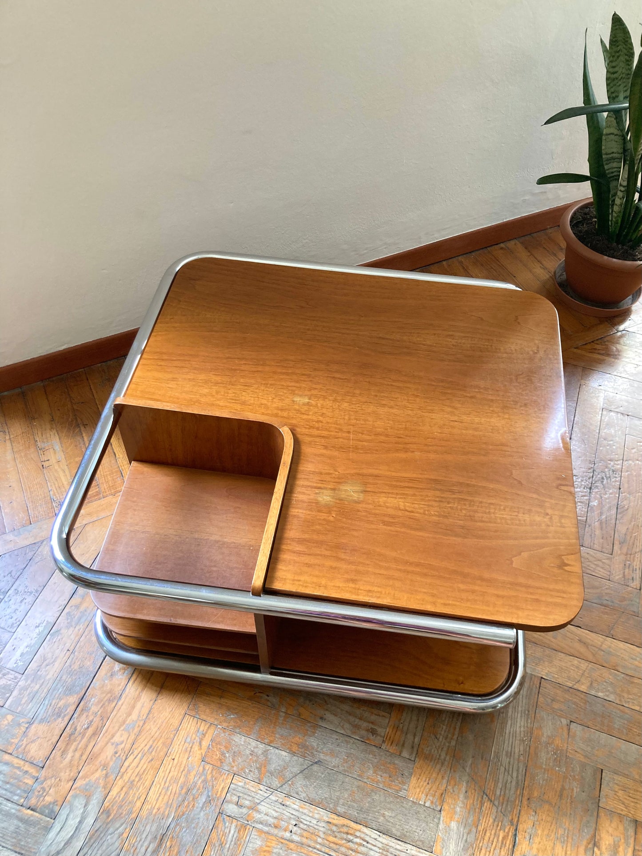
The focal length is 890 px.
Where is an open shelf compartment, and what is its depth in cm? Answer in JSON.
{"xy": [193, 525], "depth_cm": 135.8}
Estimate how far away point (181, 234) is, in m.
1.73
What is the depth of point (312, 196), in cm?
180.5
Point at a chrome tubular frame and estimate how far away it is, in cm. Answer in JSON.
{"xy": [269, 602], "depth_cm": 111.4}
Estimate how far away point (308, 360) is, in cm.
133.6
